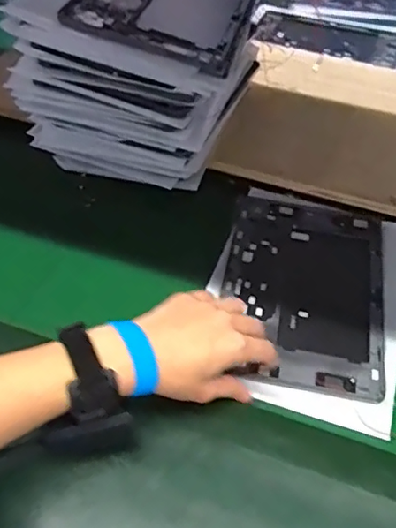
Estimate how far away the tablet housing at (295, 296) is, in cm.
56.8
